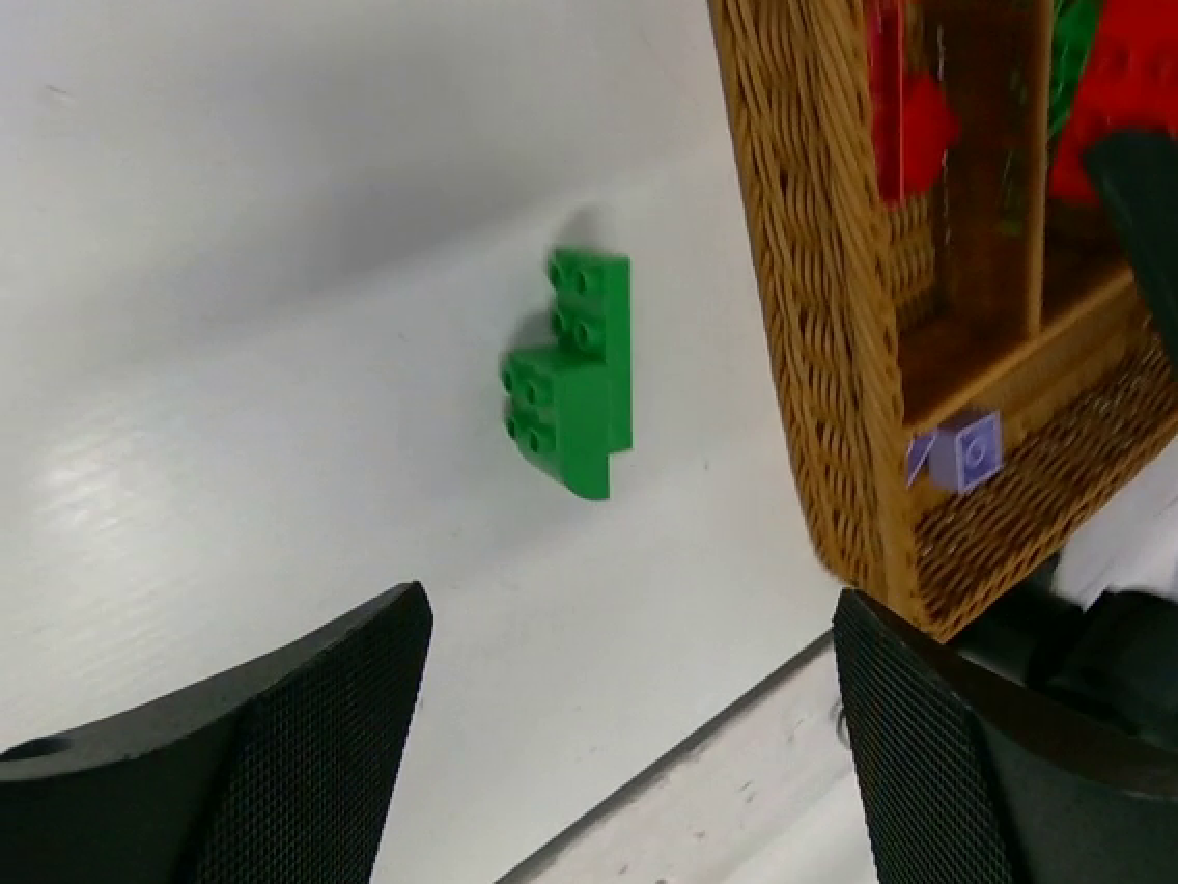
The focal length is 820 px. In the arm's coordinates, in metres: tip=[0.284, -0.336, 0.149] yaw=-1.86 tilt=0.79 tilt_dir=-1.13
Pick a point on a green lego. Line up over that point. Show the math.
Green lego: pixel (554, 389)
Spot straight below the gripper: (378, 425)
Error right in the picture ~ 0.046 m
Error up in the picture ~ 0.011 m
Picture right, in the arm's axes = (cos(yaw), sin(yaw)) = (cos(-1.86), sin(-1.86)) = (-0.285, -0.958)
Picture up, in the arm's axes = (-sin(yaw), cos(yaw)) = (0.958, -0.285)
Move = error right * picture right + error up * picture up = 0.046 * (-0.285, -0.958) + 0.011 * (0.958, -0.285) = (-0.003, -0.047) m
Target = tip + move = (0.284, -0.336) + (-0.003, -0.047) = (0.281, -0.383) m
Length of the move = sqrt((-0.003)**2 + (-0.047)**2) = 0.047 m
Lined up before the move (within 0.02 m)? 0.047 >= 0.02, so no
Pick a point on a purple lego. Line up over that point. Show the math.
Purple lego: pixel (965, 461)
Spot straight below the gripper: (378, 425)
Error right in the picture ~ 0.270 m
Error up in the picture ~ -0.056 m
Picture right, in the arm's axes = (cos(yaw), sin(yaw)) = (cos(-1.86), sin(-1.86)) = (-0.285, -0.958)
Picture up, in the arm's axes = (-sin(yaw), cos(yaw)) = (0.958, -0.285)
Move = error right * picture right + error up * picture up = 0.270 * (-0.285, -0.958) + (-0.056) * (0.958, -0.285) = (-0.131, -0.243) m
Target = tip + move = (0.284, -0.336) + (-0.131, -0.243) = (0.153, -0.579) m
Length of the move = sqrt((-0.131)**2 + (-0.243)**2) = 0.276 m
Lined up before the move (within 0.02 m)? 0.276 >= 0.02, so no
